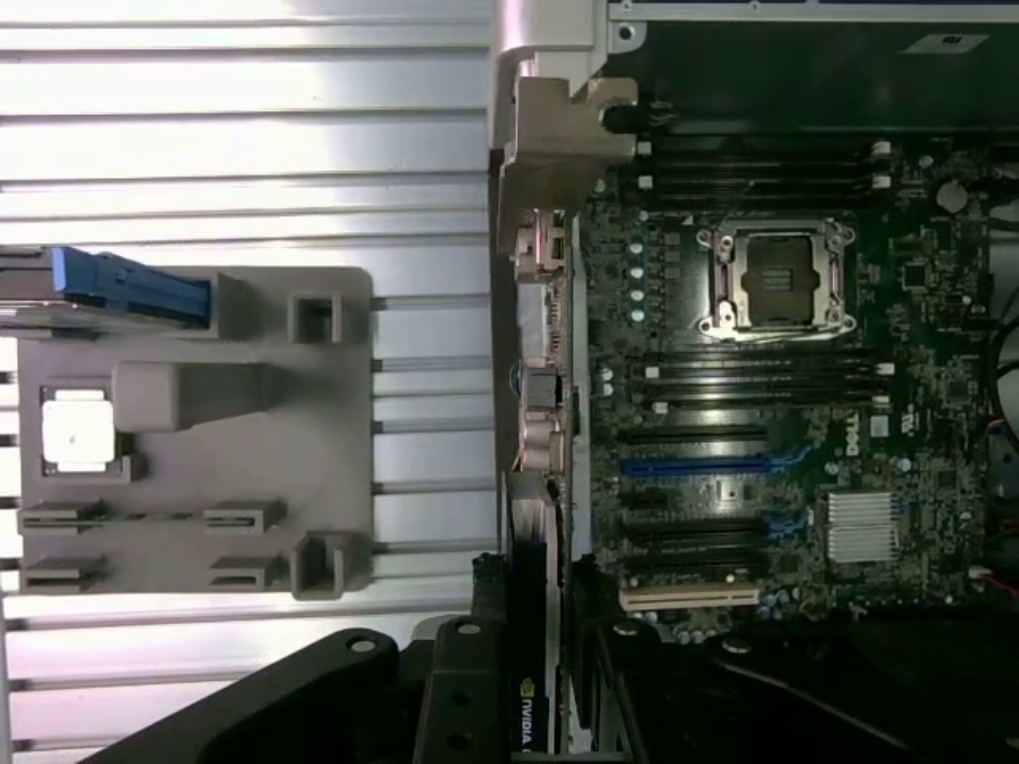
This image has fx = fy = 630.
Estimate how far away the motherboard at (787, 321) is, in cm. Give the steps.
Actual size ≈ 30.4 cm
Edge pixels: (787, 140), (787, 618)
Size in the image = 618 - 140 = 478 px
Depth = focal length * actual size / size in the image = 630 * 30.4 / 478 = 40.1 cm
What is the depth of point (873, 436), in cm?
40.1
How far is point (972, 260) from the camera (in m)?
0.40
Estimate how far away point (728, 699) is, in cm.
9.3
